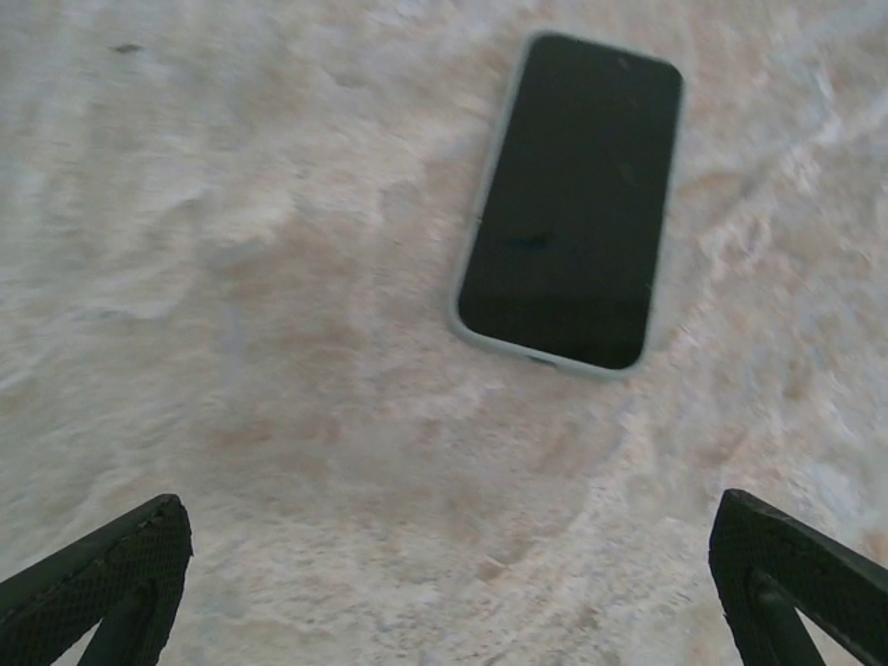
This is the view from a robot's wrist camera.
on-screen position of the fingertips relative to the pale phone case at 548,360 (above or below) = below
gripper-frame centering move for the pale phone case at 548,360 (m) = 0.036 to the right; 0.023 down
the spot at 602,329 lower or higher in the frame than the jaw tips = higher
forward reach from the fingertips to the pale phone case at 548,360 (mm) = 97
